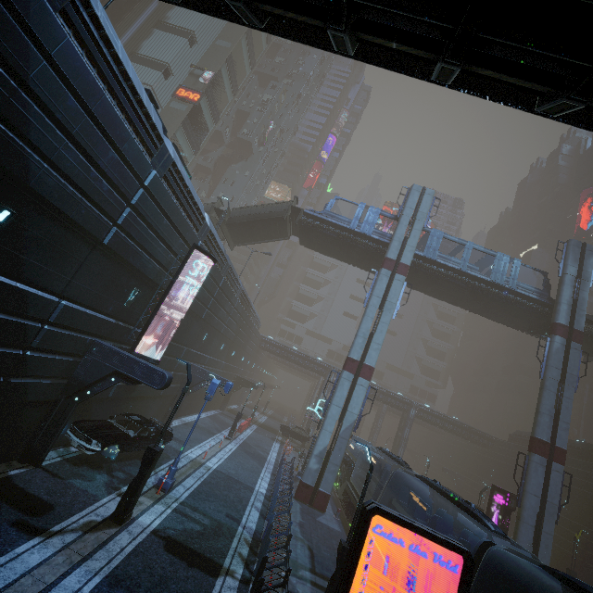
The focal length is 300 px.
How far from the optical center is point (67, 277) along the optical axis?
10242mm

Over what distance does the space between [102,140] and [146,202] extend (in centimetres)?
305

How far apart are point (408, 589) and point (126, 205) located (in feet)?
57.0

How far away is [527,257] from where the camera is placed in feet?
239

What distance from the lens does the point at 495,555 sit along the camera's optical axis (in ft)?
26.9

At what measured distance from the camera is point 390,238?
26.8 metres

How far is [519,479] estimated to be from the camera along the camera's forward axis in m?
38.3

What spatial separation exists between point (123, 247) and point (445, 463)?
64.5m

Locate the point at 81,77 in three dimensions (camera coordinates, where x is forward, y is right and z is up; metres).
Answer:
(7.99, -5.81, 5.91)

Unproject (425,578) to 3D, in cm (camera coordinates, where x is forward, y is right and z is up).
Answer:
(1004, 438, -955)

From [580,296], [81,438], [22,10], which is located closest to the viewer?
[22,10]

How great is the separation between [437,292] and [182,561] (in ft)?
90.1

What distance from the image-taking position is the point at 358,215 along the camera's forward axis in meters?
27.4

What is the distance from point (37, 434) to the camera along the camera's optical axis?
441 inches

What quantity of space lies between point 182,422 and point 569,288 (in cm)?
3428

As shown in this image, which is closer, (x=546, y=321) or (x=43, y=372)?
(x=43, y=372)

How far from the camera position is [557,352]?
22.6m

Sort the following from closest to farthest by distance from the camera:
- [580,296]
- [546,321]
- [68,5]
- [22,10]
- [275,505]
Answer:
[22,10], [68,5], [275,505], [580,296], [546,321]

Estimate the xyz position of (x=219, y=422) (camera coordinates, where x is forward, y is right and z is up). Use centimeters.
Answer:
(3234, -844, -1370)

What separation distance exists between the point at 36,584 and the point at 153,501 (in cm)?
561

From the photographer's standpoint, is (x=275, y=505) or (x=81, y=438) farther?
(x=275, y=505)

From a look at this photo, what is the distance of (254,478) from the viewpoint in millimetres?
20203

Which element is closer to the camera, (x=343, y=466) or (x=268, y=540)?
(x=268, y=540)
